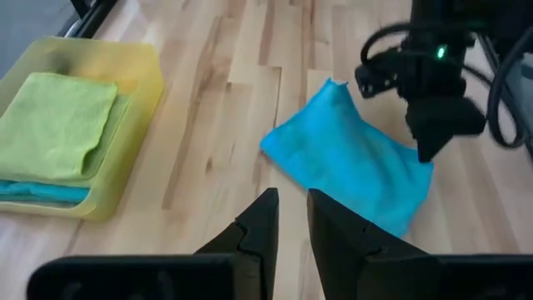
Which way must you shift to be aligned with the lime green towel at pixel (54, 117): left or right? left
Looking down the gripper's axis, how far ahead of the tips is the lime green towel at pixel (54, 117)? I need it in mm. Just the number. 236
